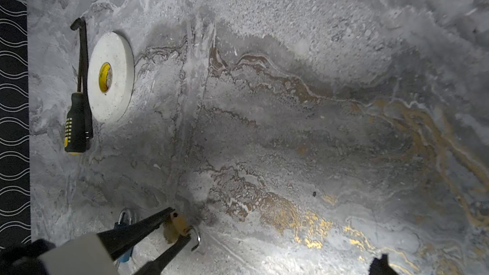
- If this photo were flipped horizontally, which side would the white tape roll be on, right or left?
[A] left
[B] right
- B
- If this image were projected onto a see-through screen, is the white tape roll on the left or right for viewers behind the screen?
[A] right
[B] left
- A
